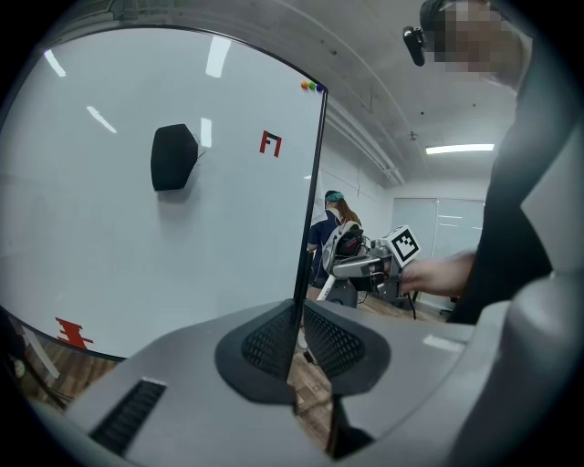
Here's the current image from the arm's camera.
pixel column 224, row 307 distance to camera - 276 millimetres
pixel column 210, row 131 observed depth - 215 millimetres
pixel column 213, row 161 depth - 231 millimetres
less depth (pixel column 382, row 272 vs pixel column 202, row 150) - pixel column 202, row 150
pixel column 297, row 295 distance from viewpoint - 383 millimetres
